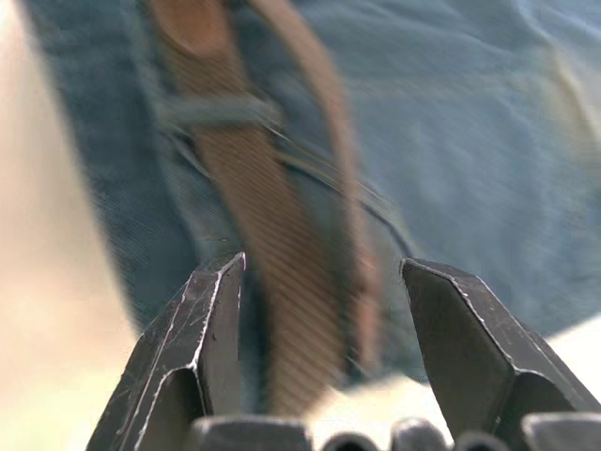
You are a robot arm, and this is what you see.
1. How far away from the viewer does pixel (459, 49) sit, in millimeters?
The camera is 246mm from pixel (459, 49).
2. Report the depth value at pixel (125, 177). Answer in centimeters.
Depth: 15cm.
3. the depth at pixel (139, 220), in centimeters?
14cm from the camera.
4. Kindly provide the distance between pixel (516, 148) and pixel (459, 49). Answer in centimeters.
Close to 8cm.
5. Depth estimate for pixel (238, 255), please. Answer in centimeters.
Estimated at 9cm.
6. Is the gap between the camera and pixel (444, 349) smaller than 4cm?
No
